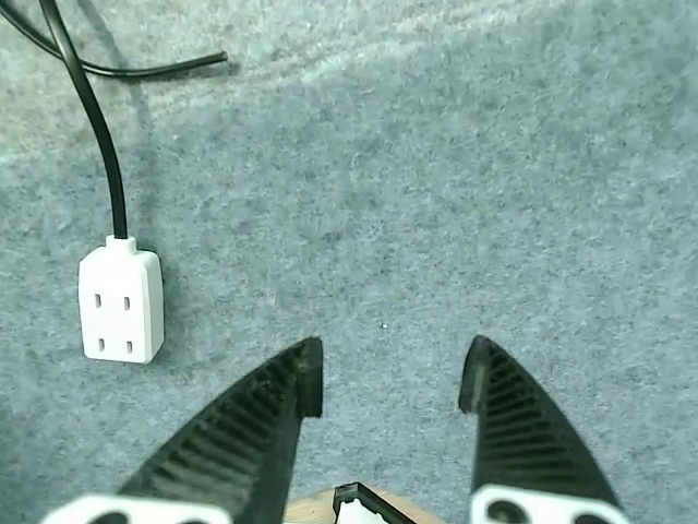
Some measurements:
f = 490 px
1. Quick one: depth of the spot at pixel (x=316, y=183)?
That's 21.5cm.
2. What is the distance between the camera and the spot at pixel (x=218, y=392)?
The depth is 24.8cm.
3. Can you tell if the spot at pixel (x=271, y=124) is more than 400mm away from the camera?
No.
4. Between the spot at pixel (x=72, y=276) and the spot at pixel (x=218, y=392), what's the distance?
About 8.7cm.
